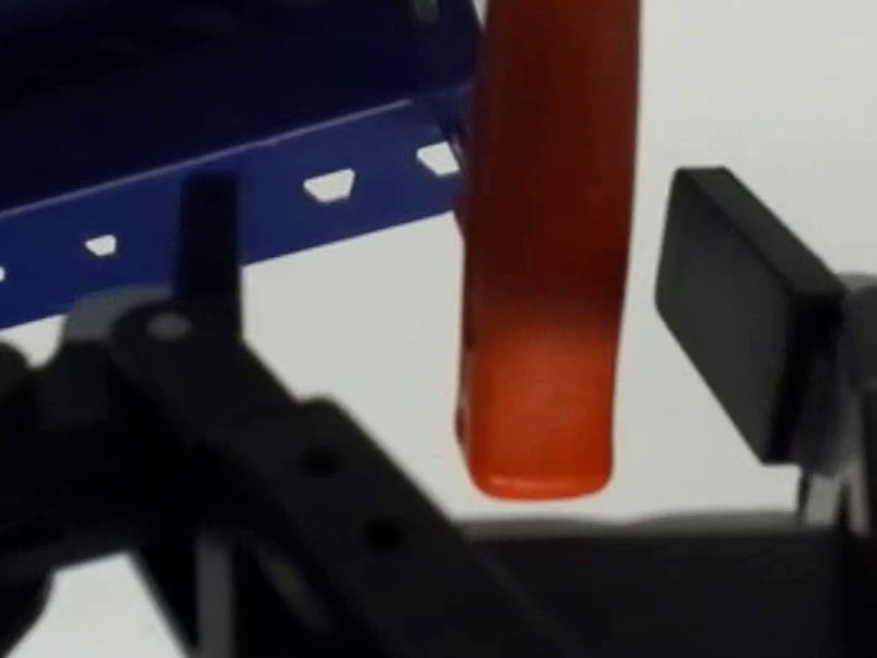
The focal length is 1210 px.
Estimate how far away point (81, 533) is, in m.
0.116
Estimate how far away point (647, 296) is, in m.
0.309
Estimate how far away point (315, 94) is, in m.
0.226
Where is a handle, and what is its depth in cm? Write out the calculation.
Location: (549, 193)
Opposite edges: (464, 174), (632, 187)
Size in pixels = √((632 - 464)² + (187 - 174)²) = 169 px
Physical size ≈ 2.2 cm
Distance from the camera = focal length · physical size / size in pixels = 1210 · 2.2 / 169 = 15.8 cm
